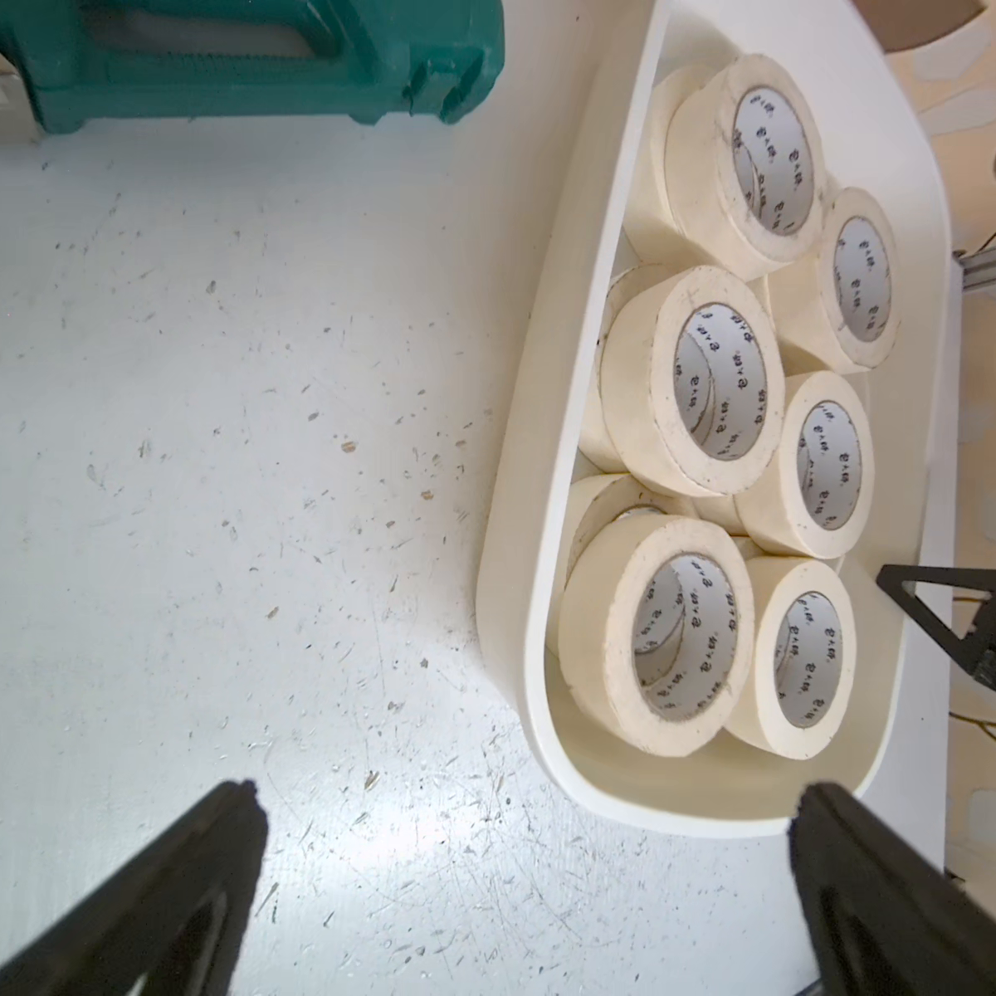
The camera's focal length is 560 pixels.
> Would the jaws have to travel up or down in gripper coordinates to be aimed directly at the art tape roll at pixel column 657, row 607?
down
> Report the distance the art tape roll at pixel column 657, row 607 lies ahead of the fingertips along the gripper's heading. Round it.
18cm
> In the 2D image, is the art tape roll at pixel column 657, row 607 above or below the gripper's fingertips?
above
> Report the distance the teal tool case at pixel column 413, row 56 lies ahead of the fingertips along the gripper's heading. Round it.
22cm
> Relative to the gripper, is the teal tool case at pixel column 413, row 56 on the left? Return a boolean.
true
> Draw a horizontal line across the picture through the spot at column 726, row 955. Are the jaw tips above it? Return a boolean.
true
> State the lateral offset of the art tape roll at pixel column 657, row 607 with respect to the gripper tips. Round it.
right by 7cm
